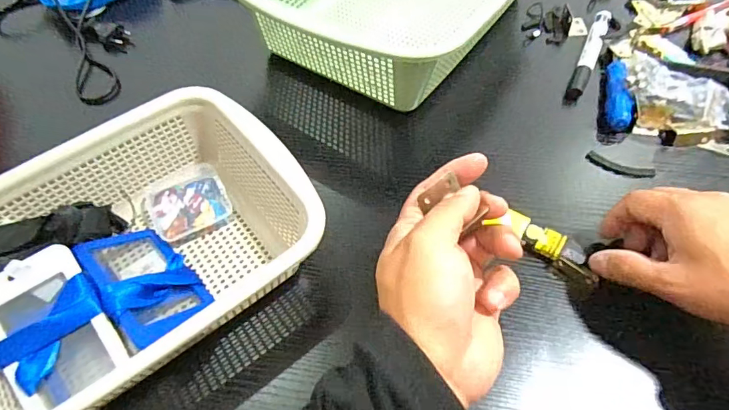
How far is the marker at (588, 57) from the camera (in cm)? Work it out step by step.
Edge pixels: (607, 10), (570, 104)
Real span across the view: about 10.8 cm
Span in pixels = sqrt((607 - 570)^2 + (104 - 10)^2) = 101 px
Focal length: about 460 px
Distance from the camera = focal length * real span / span in pixels = 460 * 10.8 / 101 = 49.2 cm
